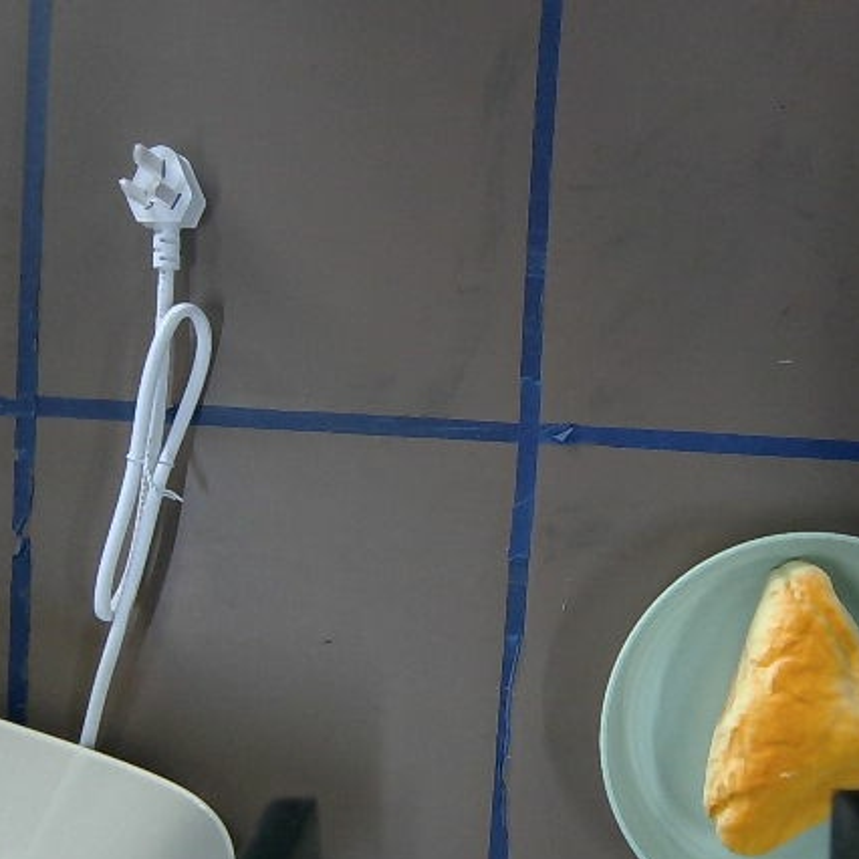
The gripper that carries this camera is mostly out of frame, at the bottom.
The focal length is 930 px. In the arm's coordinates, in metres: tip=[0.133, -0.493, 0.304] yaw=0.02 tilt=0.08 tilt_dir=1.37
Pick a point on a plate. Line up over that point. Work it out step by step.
Plate: pixel (678, 664)
Going straight down, the gripper lands at: (516, 594)
Gap right in the image ≈ 0.079 m
Gap up in the image ≈ -0.035 m
Image right, in the arm's axes = (cos(yaw), sin(yaw)) = (cos(0.02), sin(0.02)) = (1.000, 0.020)
Image up, in the arm's axes = (-sin(yaw), cos(yaw)) = (-0.020, 1.000)
Move = gap right × image right + gap up × image up = 0.079 × (1.000, 0.020) + (-0.035) × (-0.020, 1.000) = (0.080, -0.033) m
New position = tip + move = (0.133, -0.493) + (0.080, -0.033) = (0.213, -0.526) m
Distance to move = √(0.080² + (-0.033)²) = 0.087 m
Lined up already (within 0.02 m)? 0.087 ≥ 0.02, so no
